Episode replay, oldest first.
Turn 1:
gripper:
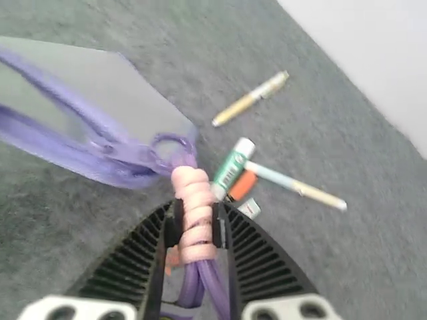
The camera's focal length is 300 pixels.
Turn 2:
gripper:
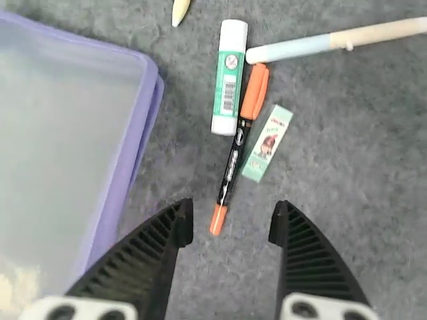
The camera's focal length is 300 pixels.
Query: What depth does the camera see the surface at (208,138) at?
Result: about 24.7 centimeters
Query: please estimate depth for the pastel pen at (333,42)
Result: about 22.7 centimeters
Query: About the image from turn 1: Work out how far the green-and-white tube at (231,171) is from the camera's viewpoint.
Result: about 32.5 centimeters
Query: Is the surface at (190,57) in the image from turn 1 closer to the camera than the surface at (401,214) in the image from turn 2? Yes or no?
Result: no
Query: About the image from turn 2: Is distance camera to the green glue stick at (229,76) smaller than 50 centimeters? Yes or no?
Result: yes
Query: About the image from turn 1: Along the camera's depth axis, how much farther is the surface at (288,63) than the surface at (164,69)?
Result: about 7.3 centimeters
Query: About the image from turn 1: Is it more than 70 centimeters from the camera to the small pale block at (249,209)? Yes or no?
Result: no
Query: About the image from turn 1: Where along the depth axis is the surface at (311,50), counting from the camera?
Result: about 45.8 centimeters
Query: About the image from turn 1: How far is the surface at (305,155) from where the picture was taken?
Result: about 38.8 centimeters
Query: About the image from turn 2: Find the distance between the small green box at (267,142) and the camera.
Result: about 23.2 centimeters
